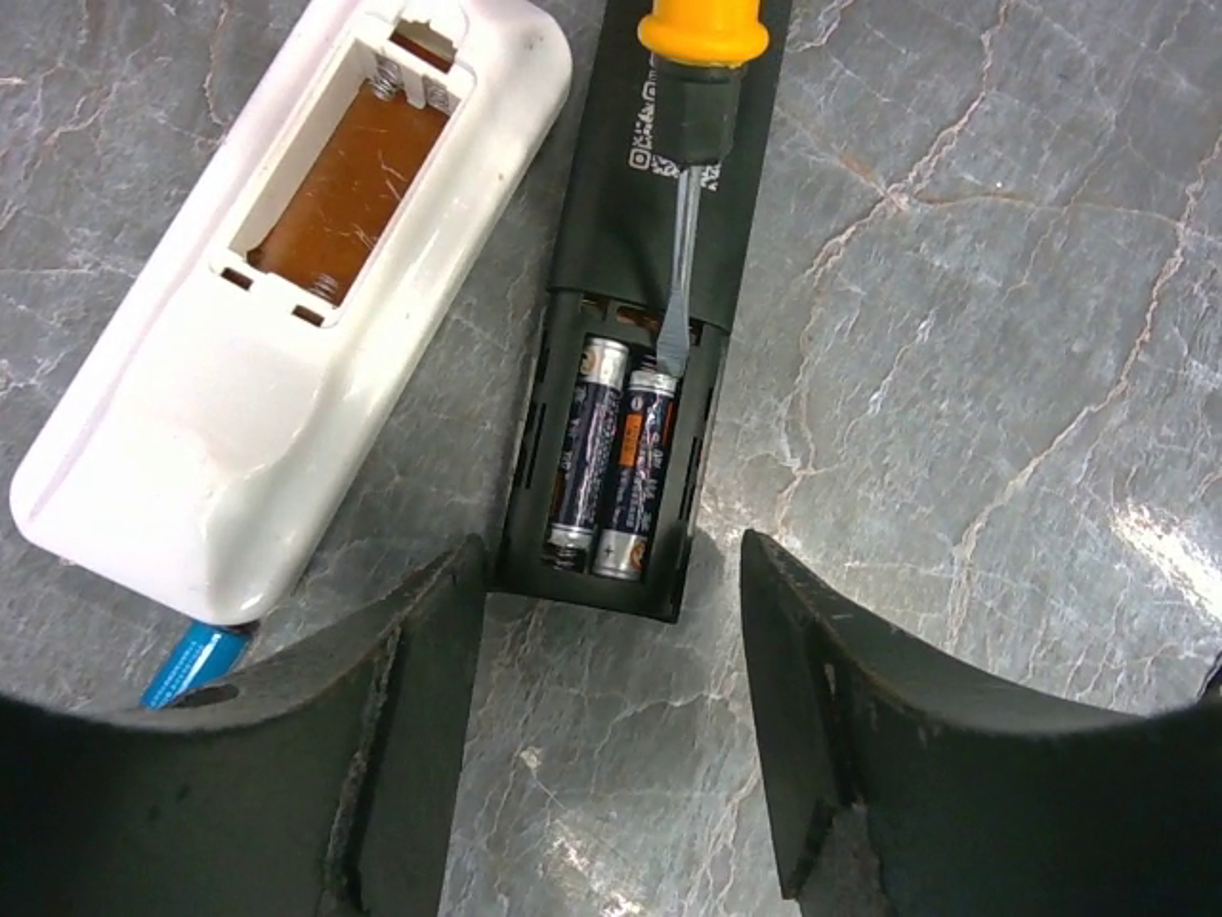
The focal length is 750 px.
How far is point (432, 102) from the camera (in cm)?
14.6
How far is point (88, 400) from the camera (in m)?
0.126
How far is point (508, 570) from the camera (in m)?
0.144
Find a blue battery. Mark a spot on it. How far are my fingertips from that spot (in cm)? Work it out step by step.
Where the fingertips would meet: pixel (610, 558), depth: about 14.9 cm
Blue battery: pixel (631, 516), depth: about 14.6 cm
Forward = object depth - fingertip depth = 14.6 - 14.9 = -0.3 cm
Right of the fingertips: about 0.4 cm
Down from the fingertips: about -0.9 cm
Distance = sqrt(forward^2 + right^2 + down^2) = sqrt((-0.3)^2 + 0.4^2 + (-0.9)^2) = 1.0 cm
